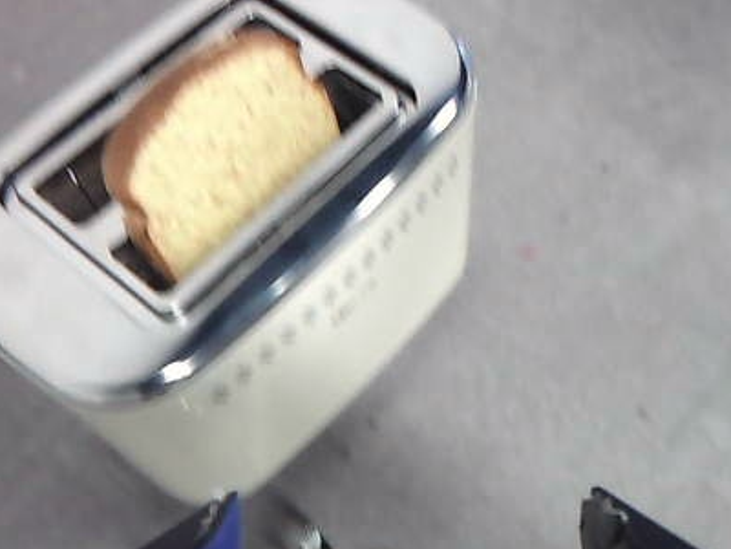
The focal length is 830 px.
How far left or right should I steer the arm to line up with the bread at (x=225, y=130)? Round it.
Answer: My estimate is 8 cm to the left.
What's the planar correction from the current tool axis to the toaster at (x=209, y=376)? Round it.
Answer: It's 9 cm to the left and 6 cm down.
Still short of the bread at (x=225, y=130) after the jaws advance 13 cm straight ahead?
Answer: yes
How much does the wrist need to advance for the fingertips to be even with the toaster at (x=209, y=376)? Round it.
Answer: 21 cm or so.
